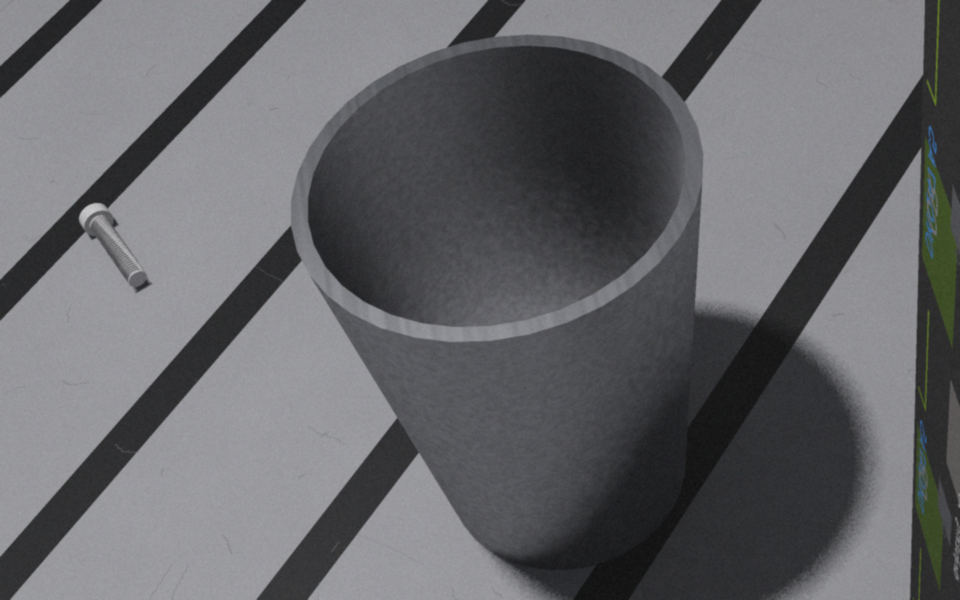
range to pixel (516, 235): 34.3 cm
lens-to-bolt at (112, 242) distance: 41.8 cm
distance camera to the cup at (512, 235): 34.3 cm
additional distance pixel (557, 28) beyond pixel (370, 496): 8.5 cm
nearest pick (pixel (295, 442), pixel (694, 256)): Pixel (694, 256)
